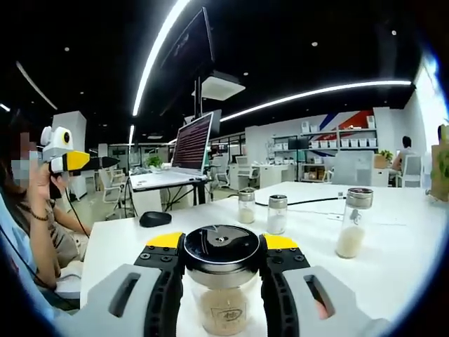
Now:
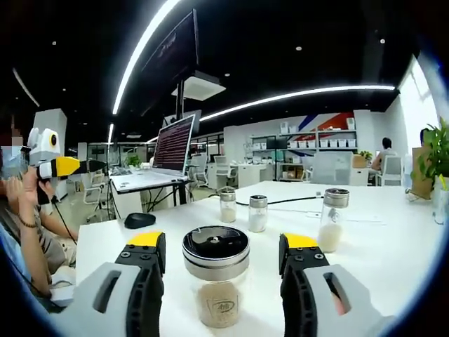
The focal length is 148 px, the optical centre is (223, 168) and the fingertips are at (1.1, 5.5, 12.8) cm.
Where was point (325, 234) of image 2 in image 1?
[347, 238]
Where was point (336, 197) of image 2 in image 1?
[359, 197]
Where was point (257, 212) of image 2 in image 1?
[277, 213]
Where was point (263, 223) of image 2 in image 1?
[282, 225]
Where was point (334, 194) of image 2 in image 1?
[357, 194]
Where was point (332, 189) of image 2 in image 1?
[355, 189]
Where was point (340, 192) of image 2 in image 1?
[364, 191]
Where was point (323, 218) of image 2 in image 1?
[345, 220]
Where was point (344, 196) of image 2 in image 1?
[367, 196]
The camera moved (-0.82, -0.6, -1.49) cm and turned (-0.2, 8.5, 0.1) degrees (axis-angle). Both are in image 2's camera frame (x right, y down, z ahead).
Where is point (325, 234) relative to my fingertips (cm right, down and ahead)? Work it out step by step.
Match in image 1: (347, 238)
Lens distortion: too large to triangulate
Depth by eye: about 21.3 cm
Right of the camera: about 19.7 cm
Down from the camera: about 12.8 cm
Offset = (right, down, depth) - fingertips = (19.7, 12.8, 21.3) - (1.1, 5.5, 12.8) = (18.6, 7.3, 8.5) cm
Would closing now pinch that exact spot? no
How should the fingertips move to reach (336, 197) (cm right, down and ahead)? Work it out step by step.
Match in image 1: (359, 197)
Lens distortion: too large to triangulate
Depth by eye: about 19.9 cm
Right of the camera: about 19.7 cm
Down from the camera: about 5.1 cm
Offset = (right, down, depth) - fingertips = (19.7, 5.1, 19.9) - (1.1, 5.5, 12.8) = (18.6, -0.4, 7.1) cm
Would closing now pinch that exact spot? no
